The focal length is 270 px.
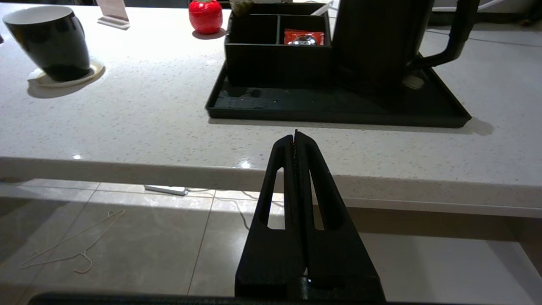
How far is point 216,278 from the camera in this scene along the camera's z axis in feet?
3.498

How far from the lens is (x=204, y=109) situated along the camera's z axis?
376 mm

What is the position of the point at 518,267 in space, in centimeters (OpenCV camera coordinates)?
(57.7, 26.3, 65.0)

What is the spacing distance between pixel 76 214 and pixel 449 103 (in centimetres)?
148.5

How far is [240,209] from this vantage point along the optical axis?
127.8 centimetres

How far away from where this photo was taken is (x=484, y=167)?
0.317 metres

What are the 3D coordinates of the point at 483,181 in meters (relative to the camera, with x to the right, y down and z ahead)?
(0.230, 0.029, 0.302)

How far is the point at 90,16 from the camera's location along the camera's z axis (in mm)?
630

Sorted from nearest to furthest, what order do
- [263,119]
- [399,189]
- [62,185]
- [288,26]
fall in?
[399,189]
[263,119]
[288,26]
[62,185]

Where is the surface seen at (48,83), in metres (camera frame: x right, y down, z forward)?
(-0.346, -0.110, 0.421)

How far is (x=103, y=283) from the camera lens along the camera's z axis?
1.069 metres

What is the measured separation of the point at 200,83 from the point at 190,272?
904mm

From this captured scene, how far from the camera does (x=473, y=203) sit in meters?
0.312

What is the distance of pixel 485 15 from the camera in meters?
0.670

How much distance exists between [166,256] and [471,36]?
1.237m

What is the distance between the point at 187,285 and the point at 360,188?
97.8 centimetres

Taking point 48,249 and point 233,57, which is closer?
point 233,57

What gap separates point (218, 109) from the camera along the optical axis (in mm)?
356

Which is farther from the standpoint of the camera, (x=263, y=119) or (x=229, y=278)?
(x=229, y=278)

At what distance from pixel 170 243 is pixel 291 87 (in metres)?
1.010

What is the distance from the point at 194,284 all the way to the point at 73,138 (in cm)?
89.0

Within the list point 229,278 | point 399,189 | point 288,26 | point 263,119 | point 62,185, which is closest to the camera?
point 399,189

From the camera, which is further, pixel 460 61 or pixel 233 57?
pixel 460 61
